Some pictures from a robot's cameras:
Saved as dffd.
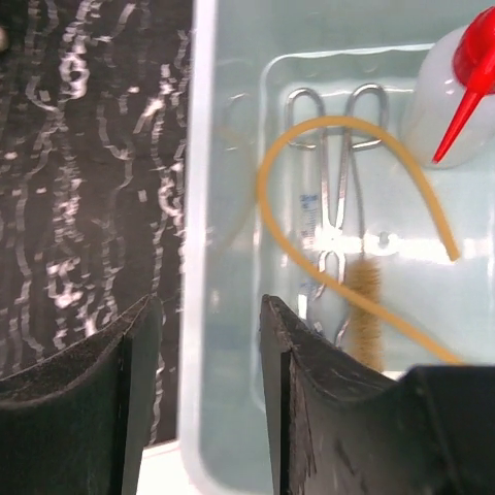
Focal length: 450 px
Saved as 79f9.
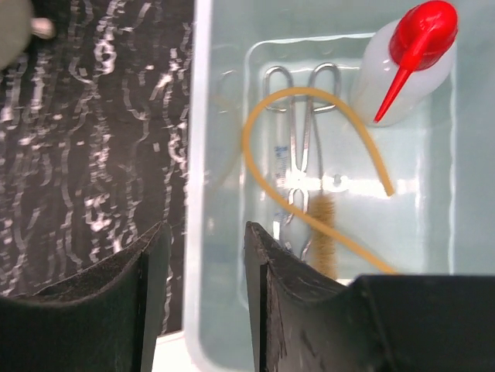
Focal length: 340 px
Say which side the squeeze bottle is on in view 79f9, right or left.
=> Right.
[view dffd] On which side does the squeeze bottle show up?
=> Right.
